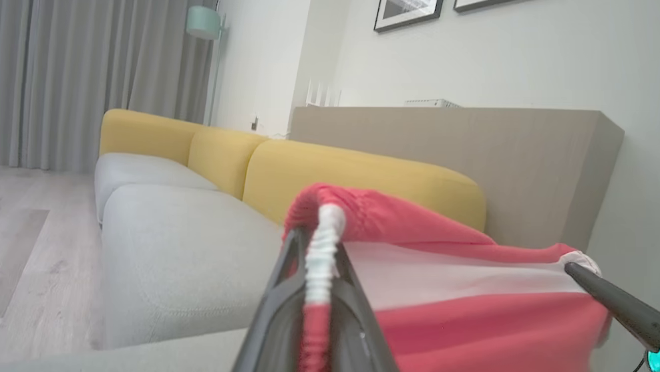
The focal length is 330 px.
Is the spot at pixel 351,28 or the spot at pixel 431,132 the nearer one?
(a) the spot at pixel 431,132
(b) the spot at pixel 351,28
a
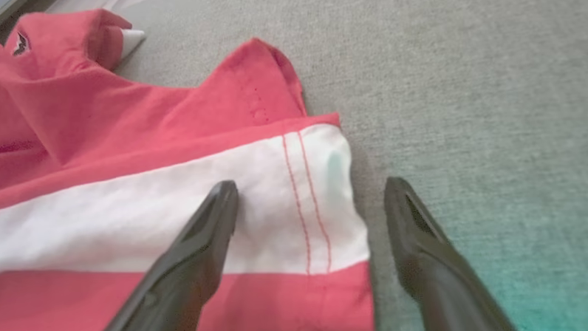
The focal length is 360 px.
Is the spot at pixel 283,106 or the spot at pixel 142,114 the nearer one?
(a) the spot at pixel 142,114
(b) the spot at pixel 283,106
b
